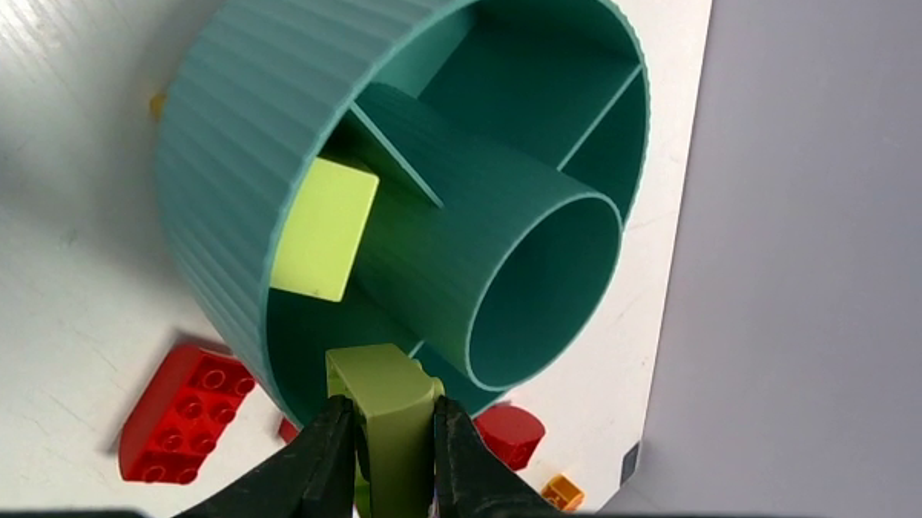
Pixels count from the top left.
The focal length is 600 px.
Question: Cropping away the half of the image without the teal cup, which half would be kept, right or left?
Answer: left

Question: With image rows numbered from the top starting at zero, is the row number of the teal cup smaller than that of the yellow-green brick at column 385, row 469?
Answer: yes

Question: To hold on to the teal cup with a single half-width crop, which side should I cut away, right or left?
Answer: right

